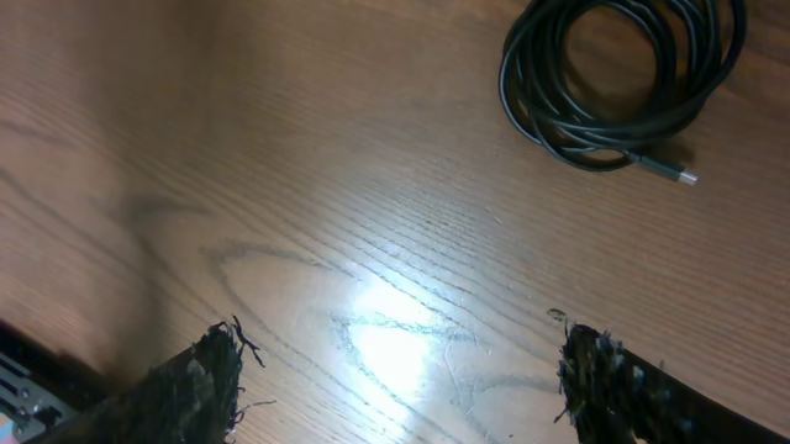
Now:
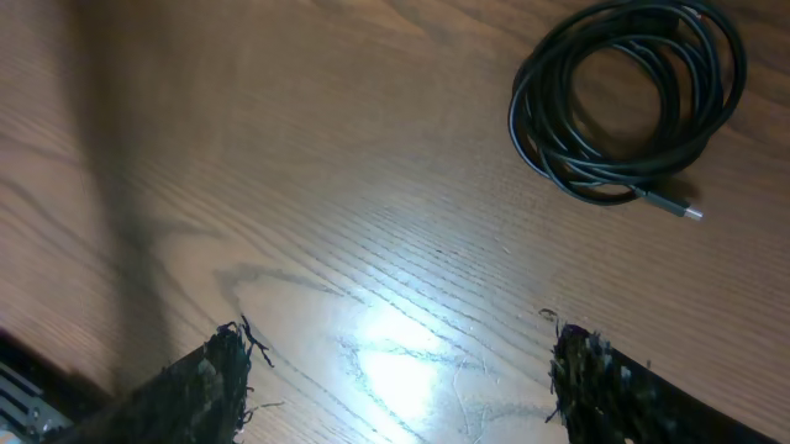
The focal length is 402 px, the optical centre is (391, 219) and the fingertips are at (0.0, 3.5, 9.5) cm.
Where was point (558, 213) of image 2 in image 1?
[550, 181]
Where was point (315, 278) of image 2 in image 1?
[304, 252]
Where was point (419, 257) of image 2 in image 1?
[408, 228]
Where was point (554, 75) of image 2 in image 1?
[546, 36]
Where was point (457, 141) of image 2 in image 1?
[446, 107]
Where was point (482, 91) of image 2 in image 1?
[471, 55]
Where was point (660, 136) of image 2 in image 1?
[655, 98]
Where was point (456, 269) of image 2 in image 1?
[446, 240]
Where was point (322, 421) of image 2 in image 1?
[315, 395]
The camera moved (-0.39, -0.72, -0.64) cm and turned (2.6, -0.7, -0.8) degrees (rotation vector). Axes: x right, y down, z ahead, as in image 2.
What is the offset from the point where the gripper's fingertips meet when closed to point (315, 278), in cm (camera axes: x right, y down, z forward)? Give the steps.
In image 1: (304, 252)
Lens distortion: small
With the camera's turn undone = (304, 252) rotated by (-2.6, 0.7, 0.8) degrees = (308, 269)
Shift in y = 269 - 278 = -9 px, too small to triangulate
Depth ≈ 29.1 cm
Right of the camera = (x - centre x) · depth / focal length = (315 - 391) · 29.1 / 402 = -5.5 cm
Down from the camera = (y - centre y) · depth / focal length = (278 - 219) · 29.1 / 402 = 4.3 cm
From the fingertips = (right, down, depth) - fingertips = (-5.5, 4.3, 29.1) - (0.0, 3.5, 9.5) = (-5.5, 0.8, 19.6) cm
Would closing now pinch that exact spot? no
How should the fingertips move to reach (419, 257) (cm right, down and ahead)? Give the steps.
In image 1: (408, 228)
Lens distortion: small
With the camera's turn undone = (408, 228) rotated by (-2.6, 0.7, 0.8) degrees = (413, 247)
Shift in y = 247 - 257 = -10 px
Pixels from centre = 247 - 219 = 28 px
Depth = (focal length · move down - pixels from centre · move ahead) / shift = (402 · (-0.72) - 28 · (-0.64)) / (-10) = (-289.44 - (-17.92)) / (-10) = -271.52 / (-10) = 27.2 cm
Right of the camera = (x - centre x) · depth / focal length = (419 - 391) · 27.2 / 402 = 1.9 cm
Down from the camera = (y - centre y) · depth / focal length = (257 - 219) · 27.2 / 402 = 2.6 cm
From the fingertips = (right, down, depth) - fingertips = (1.9, 2.6, 27.2) - (0.0, 3.5, 9.5) = (1.9, -0.9, 17.7) cm
Would closing now pinch that exact spot? no
